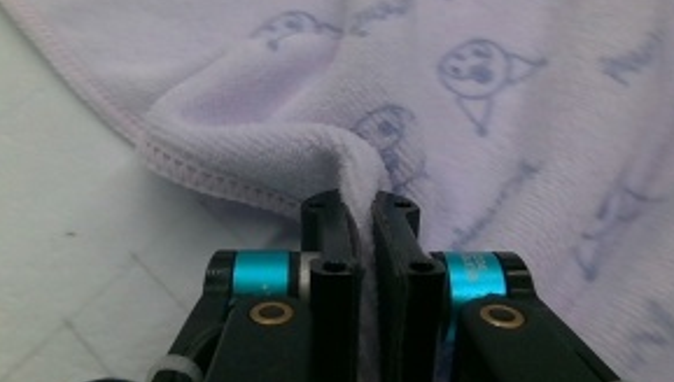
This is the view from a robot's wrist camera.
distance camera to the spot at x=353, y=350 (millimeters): 79
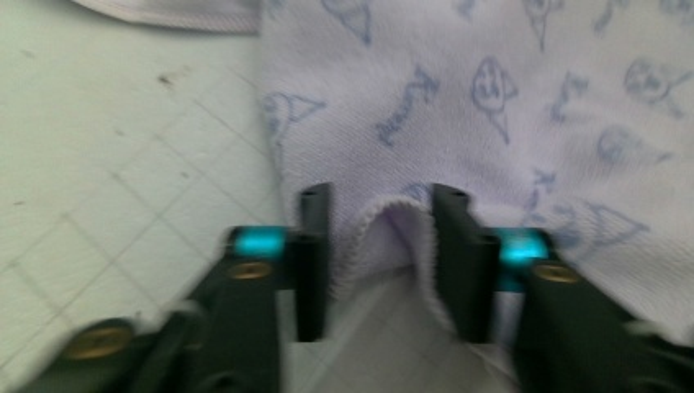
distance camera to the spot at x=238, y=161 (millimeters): 128
